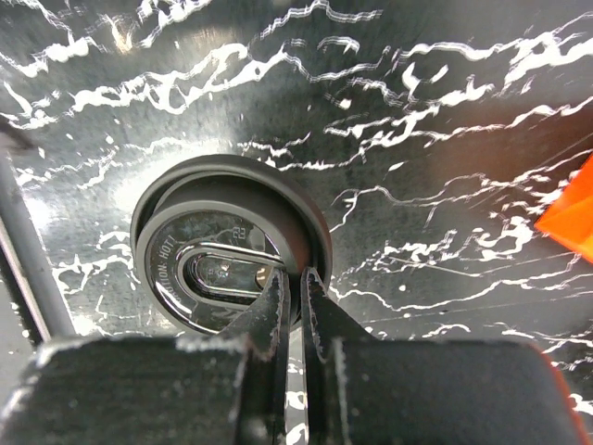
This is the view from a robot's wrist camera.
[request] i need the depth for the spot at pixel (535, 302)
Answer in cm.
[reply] I'd say 30.7cm.
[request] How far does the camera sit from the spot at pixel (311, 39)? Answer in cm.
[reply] Around 24.7cm.
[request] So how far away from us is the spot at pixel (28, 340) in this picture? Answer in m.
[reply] Maybe 0.320m.
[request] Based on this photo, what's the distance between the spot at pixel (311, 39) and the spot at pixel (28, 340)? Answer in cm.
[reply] Looks like 34.8cm.
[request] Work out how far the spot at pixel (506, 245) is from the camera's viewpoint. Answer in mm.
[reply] The camera is 291mm from the spot at pixel (506, 245).
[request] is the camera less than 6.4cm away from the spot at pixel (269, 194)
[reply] no
